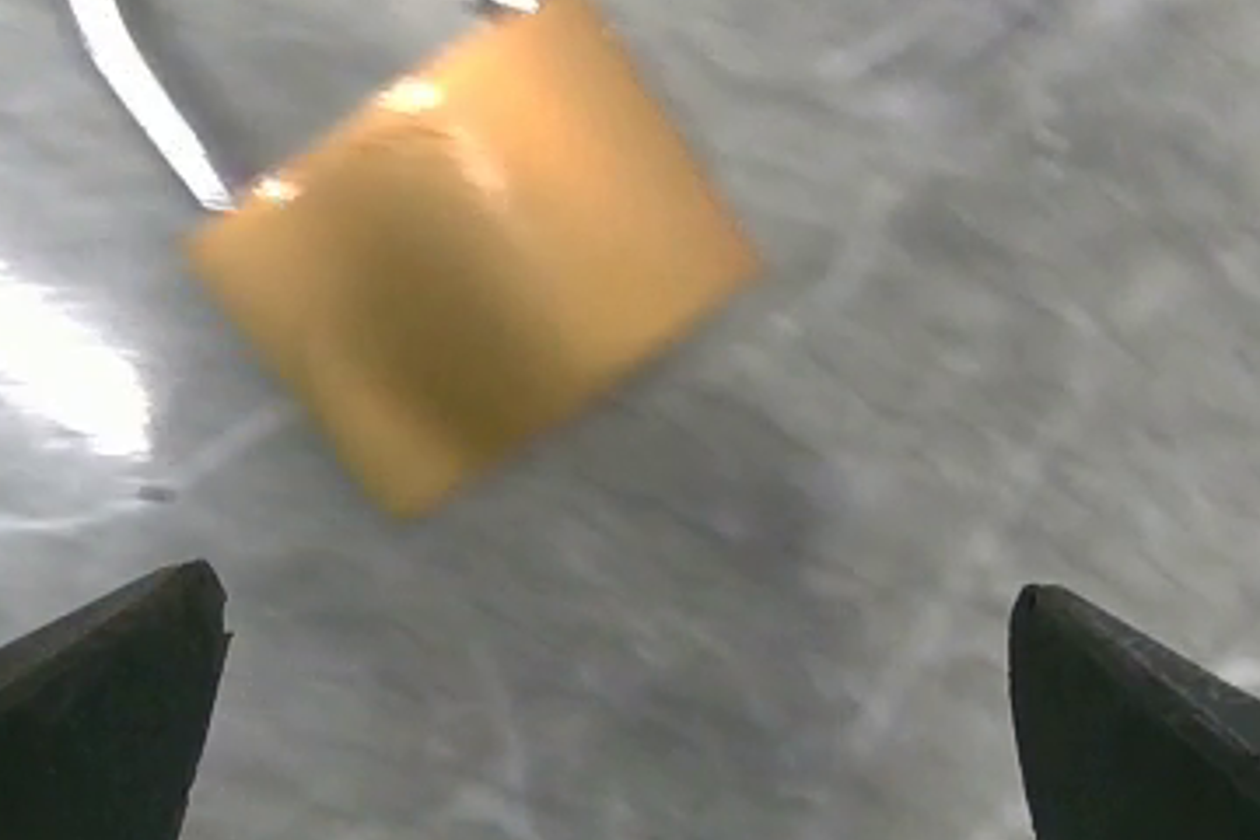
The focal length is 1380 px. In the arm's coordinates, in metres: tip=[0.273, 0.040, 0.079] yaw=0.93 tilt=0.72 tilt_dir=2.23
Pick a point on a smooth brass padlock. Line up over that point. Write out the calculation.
Smooth brass padlock: at (470, 264)
Where the gripper would land: (532, 469)
Offset right in the image ≈ -0.010 m
Offset up in the image ≈ 0.034 m
Image right, in the arm's axes = (cos(yaw), sin(yaw)) = (cos(0.93), sin(0.93)) = (0.598, 0.802)
Image up, in the arm's axes = (-sin(yaw), cos(yaw)) = (-0.802, 0.598)
Move = offset right × image right + offset up × image up = -0.010 × (0.598, 0.802) + 0.034 × (-0.802, 0.598) = (-0.033, 0.012) m
New position = tip + move = (0.273, 0.040) + (-0.033, 0.012) = (0.240, 0.052) m
Length of the move = √((-0.033)² + 0.012²) = 0.035 m
Lined up before the move (within 0.02 m)? 0.035 ≥ 0.02, so no
